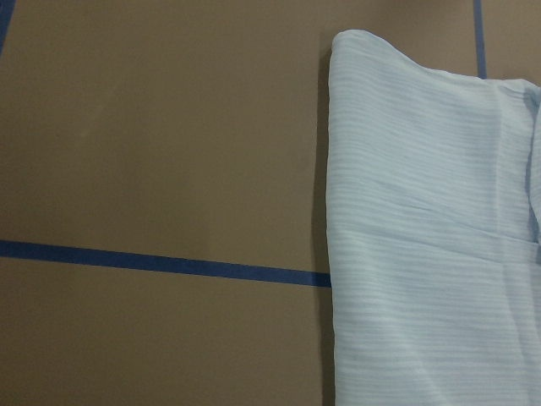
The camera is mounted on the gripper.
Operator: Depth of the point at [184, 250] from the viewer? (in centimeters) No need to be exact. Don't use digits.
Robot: twenty-six centimetres
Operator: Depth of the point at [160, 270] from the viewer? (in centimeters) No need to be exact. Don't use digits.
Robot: twenty-five centimetres
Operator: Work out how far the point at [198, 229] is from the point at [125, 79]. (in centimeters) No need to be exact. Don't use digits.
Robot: twelve centimetres
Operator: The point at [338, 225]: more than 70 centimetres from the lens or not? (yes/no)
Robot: no
